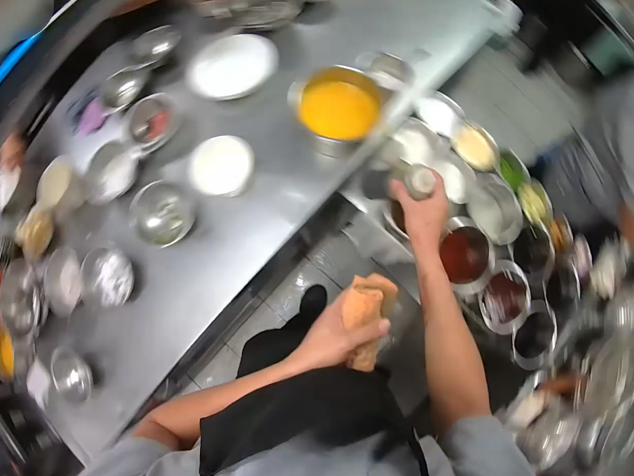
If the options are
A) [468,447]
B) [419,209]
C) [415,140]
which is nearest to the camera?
[468,447]

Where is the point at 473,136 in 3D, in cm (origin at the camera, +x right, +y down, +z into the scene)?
(41.1, -27.0, 72.4)

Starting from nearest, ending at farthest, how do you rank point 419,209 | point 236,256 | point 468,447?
point 468,447 < point 419,209 < point 236,256

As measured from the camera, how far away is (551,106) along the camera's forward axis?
67.10 inches

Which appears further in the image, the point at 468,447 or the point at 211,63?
the point at 211,63

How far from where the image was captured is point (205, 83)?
72.9 cm

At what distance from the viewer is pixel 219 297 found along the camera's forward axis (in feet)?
2.271

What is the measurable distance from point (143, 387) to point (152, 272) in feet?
1.021

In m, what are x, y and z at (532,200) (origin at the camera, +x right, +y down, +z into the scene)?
(0.594, -0.112, 0.718)

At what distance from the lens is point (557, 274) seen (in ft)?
2.502

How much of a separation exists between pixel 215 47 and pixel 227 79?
0.142 m

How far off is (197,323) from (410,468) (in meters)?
0.591

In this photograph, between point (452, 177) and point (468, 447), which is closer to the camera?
point (468, 447)

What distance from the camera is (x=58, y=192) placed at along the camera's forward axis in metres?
0.674

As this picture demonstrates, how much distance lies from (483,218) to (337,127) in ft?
1.403

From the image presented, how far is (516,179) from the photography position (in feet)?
2.368

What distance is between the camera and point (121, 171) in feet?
2.252

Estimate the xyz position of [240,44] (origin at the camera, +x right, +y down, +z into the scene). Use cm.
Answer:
(-20.8, -54.8, 74.7)

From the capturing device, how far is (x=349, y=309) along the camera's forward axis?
1.256 feet

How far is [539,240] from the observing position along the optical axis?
0.703 m

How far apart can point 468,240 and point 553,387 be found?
56.5 cm

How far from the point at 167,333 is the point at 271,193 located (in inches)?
16.92
